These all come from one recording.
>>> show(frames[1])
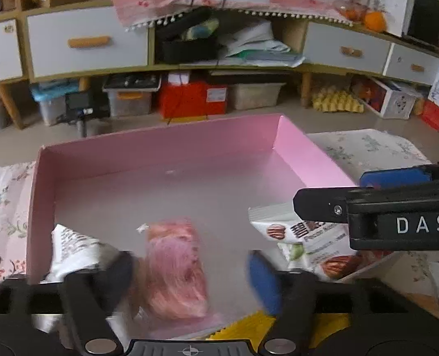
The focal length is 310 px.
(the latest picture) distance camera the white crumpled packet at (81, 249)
6.0 inches.
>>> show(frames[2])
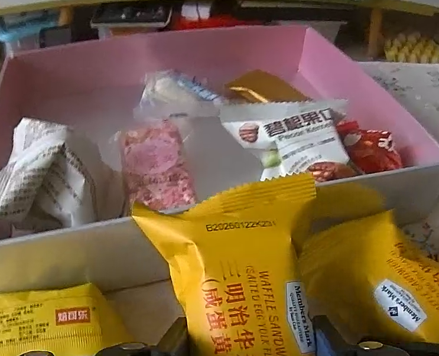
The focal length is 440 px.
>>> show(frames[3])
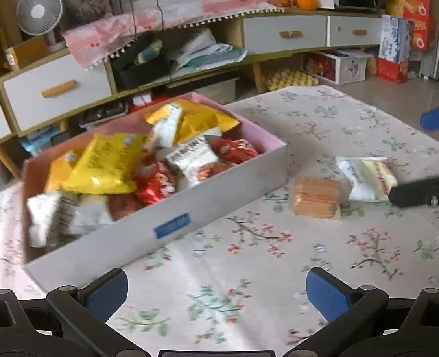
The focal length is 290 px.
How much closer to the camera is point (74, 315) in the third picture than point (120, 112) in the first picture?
36.1 inches.
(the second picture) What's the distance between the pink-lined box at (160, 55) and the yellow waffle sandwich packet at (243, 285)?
9.7 inches.
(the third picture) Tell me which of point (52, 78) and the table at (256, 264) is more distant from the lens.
Point (52, 78).
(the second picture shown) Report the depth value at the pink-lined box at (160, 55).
13.3 inches.
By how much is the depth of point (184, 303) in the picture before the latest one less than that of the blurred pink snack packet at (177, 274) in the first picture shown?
1.5 inches.
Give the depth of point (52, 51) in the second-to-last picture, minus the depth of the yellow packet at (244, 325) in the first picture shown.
6.7 inches.
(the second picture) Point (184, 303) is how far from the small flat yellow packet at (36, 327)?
2.8 inches.
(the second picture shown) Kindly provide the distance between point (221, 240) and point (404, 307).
3.0 inches.
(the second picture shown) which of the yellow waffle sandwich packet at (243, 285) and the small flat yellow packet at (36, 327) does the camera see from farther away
The small flat yellow packet.
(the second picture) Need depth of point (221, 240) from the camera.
5.7 inches.
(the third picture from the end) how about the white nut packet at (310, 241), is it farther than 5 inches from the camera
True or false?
True.
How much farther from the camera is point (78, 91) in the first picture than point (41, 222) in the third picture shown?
26.2 inches.
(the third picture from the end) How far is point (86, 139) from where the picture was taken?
9.9 inches.
